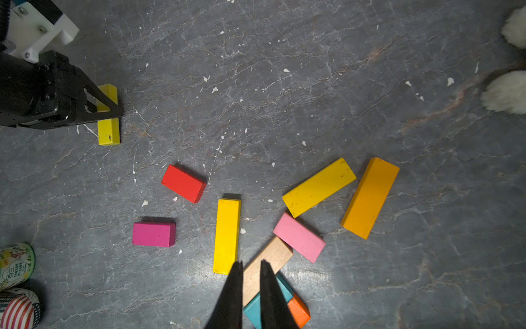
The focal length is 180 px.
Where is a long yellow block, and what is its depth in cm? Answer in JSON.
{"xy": [226, 235], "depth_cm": 25.0}
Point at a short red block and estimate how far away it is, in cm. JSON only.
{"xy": [183, 184], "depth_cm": 26.4}
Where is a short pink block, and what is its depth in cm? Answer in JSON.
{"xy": [299, 237], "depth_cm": 23.5}
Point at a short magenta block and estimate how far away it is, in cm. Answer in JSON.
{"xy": [153, 234], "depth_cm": 26.4}
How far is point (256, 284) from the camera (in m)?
0.238
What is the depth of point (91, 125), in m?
0.316
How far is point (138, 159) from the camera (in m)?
0.295
